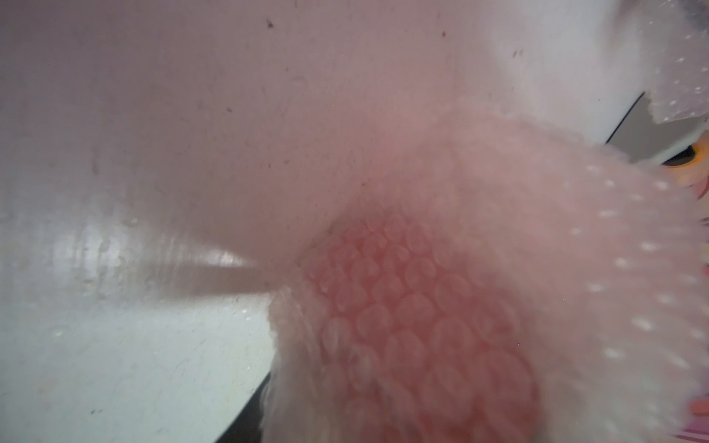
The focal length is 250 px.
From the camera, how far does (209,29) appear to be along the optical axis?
63 millimetres

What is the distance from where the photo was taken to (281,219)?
3.74 inches

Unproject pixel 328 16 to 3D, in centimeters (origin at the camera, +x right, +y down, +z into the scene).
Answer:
(-0.8, -5.7, 7.5)

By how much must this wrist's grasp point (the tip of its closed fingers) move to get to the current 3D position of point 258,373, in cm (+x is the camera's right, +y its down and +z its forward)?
(-4.8, 2.2, 2.8)

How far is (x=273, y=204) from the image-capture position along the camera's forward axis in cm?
9.1

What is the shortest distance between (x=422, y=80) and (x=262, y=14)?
0.063 meters

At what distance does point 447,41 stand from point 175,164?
10.6cm

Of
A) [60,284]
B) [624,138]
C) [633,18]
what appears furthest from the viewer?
[624,138]

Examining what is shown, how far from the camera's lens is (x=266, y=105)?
0.076m

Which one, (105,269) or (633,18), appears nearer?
(105,269)

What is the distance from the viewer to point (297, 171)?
0.090 metres

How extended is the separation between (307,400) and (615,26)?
260mm

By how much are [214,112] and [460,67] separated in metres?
0.100

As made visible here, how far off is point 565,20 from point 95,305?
0.236 metres

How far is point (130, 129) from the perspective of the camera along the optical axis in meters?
0.063

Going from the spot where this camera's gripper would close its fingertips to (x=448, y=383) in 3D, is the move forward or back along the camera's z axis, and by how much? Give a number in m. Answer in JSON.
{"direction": "back", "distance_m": 0.043}

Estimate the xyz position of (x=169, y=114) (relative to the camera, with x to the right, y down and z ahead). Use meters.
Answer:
(-0.049, -0.026, 0.066)

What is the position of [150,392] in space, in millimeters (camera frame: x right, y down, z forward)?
(-80, 64, 97)

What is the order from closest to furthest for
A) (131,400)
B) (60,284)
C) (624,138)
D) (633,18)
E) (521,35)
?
(60,284) < (131,400) < (521,35) < (633,18) < (624,138)

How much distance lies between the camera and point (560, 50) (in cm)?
14.1

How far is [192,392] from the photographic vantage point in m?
0.107

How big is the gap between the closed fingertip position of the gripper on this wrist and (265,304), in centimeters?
4.4

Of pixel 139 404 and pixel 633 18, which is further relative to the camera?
pixel 633 18

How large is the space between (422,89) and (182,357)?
140 millimetres

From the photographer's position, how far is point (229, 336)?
0.346 feet

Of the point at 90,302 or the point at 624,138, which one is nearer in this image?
the point at 90,302

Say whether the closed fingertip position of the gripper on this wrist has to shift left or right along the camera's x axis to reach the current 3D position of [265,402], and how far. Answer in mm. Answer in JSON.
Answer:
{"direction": "left", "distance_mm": 24}
